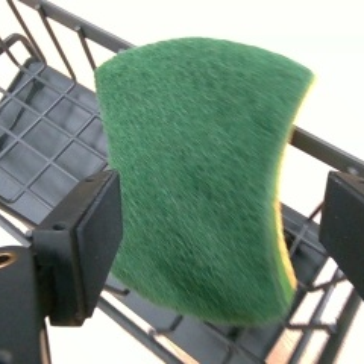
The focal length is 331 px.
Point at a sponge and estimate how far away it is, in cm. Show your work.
Location: (201, 175)
Edges: (184, 313), (208, 38)
Size in the image = √((208 - 184)² + (313 - 38)²) = 276 px
Real size ≈ 10.0 cm
Depth = focal length × real size / size in the image = 331 × 10.0 / 276 = 12.0 cm
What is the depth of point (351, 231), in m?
0.084
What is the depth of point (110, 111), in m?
0.120
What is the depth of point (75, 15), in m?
0.159
